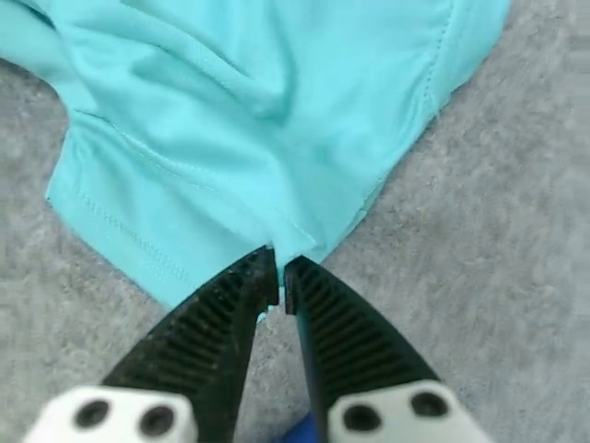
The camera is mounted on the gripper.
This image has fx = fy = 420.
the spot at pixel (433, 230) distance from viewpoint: 0.226 m.
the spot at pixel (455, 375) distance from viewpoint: 0.249 m.
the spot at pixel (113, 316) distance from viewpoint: 0.199 m.
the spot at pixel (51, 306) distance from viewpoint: 0.192 m.
